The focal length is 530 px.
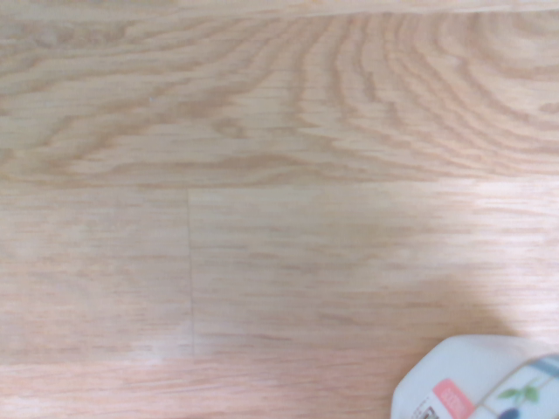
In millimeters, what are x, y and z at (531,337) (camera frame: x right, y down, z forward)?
(82, 43, 174)

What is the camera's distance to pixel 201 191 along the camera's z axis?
168mm

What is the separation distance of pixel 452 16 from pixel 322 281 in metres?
0.094

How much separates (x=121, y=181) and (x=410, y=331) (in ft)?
0.342

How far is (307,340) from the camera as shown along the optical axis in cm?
17.1

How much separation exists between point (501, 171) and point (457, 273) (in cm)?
3.6

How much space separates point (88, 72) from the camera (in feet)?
0.544

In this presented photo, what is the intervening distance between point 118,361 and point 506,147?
14.1 centimetres

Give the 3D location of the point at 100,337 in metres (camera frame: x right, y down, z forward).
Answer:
(-0.057, 0.042, 0.169)

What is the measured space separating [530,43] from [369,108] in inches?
2.18

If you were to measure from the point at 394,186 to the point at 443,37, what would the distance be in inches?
1.94

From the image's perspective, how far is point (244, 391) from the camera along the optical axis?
0.171 m

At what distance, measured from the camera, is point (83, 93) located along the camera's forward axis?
16.6 centimetres

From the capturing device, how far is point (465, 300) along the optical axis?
0.172 metres

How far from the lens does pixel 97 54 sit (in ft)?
0.544

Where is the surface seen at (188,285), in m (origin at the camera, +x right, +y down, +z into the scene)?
(-0.029, 0.026, 0.169)

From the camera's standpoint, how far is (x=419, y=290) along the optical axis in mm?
172

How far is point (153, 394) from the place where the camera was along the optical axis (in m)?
0.170
